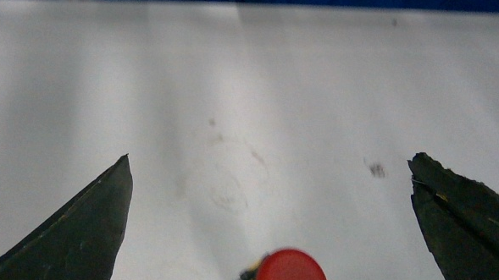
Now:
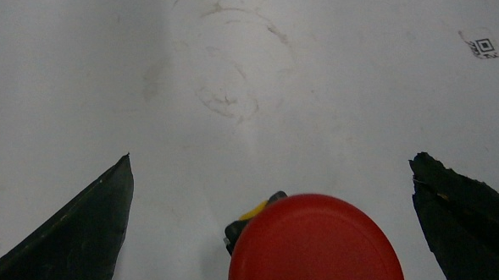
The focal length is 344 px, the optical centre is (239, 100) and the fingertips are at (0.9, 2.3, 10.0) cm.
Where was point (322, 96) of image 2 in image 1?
[286, 198]
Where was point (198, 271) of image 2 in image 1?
out of view
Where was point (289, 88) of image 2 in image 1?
[265, 192]
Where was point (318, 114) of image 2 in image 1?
[284, 209]
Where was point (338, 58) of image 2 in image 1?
[294, 174]
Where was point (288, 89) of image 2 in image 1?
[265, 193]
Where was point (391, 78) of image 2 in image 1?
[326, 187]
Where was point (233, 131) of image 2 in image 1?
[232, 219]
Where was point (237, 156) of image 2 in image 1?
[235, 235]
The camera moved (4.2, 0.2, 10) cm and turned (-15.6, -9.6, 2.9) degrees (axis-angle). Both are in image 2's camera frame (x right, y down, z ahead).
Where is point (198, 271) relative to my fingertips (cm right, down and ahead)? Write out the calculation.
In image 1: out of view, so can't triangulate
Estimated depth: about 13.2 cm
Right of the camera = (x - centre x) * depth / focal length = (198 - 239) * 13.2 / 344 = -1.6 cm
Down from the camera = (y - centre y) * depth / focal length = (271 - 100) * 13.2 / 344 = 6.6 cm
Offset = (right, down, depth) - fingertips = (-1.6, 6.6, 13.2) - (0.9, 2.3, 10.0) = (-2.5, 4.3, 3.2) cm
If I closed now, would that point be between the fingertips? no
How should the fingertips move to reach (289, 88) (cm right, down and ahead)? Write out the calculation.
In image 1: (265, 192)
Lens distortion: small
Without the rotation = (265, 192) rotated by (15.6, 9.6, -2.9) degrees = (325, 94)
Shift in x = 325 - 289 = 36 px
Pixels from centre = 325 - 239 = 86 px
Depth = (focal length * move right - pixels from centre * move ahead) / shift = (344 * 4.2 - 86 * 10) / 36 = (1444.8 - 860) / 36 = 584.8 / 36 = 16.2 cm
Right of the camera = (x - centre x) * depth / focal length = (289 - 239) * 16.2 / 344 = 2.4 cm
Down from the camera = (y - centre y) * depth / focal length = (88 - 100) * 16.2 / 344 = -0.6 cm
Offset = (right, down, depth) - fingertips = (2.4, -0.6, 16.2) - (0.9, 2.3, 10.0) = (1.5, -2.9, 6.2) cm
If I closed now, would that point be between the fingertips? no
